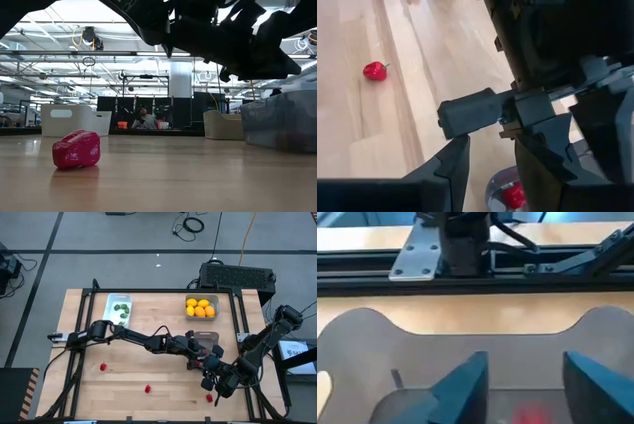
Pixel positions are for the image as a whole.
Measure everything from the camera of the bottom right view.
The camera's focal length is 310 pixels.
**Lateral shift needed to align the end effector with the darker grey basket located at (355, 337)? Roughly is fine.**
Approximately 10 cm left.

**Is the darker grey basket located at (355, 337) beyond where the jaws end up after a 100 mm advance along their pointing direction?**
no

